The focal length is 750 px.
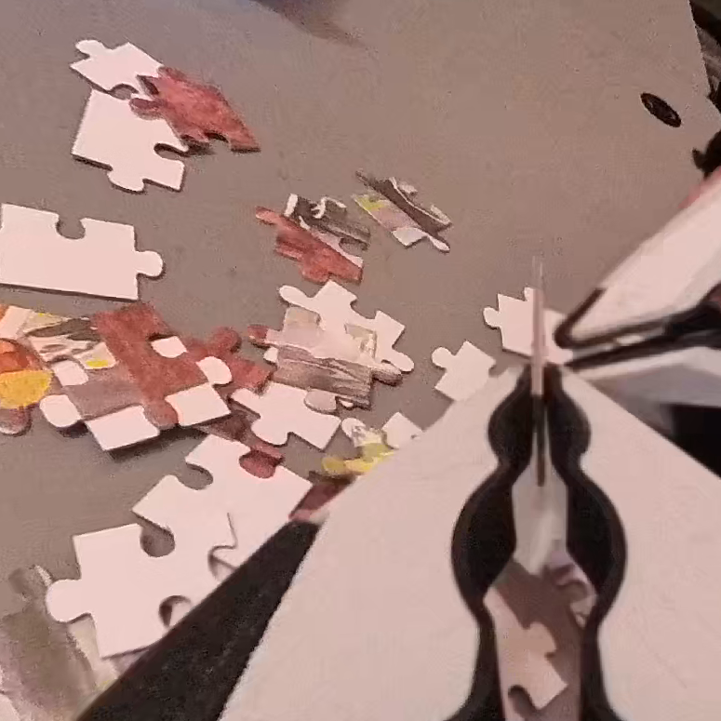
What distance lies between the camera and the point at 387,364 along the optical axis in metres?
0.27

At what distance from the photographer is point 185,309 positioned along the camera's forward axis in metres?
0.26

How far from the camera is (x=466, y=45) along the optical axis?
45.8cm

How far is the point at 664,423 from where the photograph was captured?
0.990 ft

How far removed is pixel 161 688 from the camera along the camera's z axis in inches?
3.04

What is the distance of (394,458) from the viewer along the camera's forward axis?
0.355ft

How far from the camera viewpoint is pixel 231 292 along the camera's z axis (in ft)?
0.89

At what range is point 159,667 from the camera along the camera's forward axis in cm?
8.0
